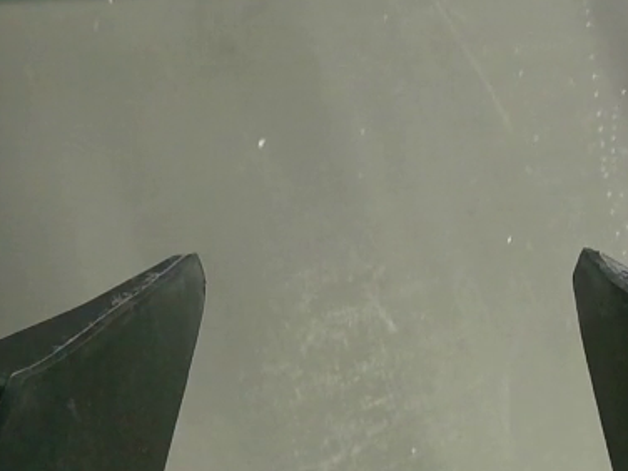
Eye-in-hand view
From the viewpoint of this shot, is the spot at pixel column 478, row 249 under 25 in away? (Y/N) Y
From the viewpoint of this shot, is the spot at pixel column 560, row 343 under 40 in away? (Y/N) Y
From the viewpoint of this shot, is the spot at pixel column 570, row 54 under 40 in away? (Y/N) Y
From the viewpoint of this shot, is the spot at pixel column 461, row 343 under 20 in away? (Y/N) Y
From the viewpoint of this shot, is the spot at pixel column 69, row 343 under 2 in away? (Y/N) N
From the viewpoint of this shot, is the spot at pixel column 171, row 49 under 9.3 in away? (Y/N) N
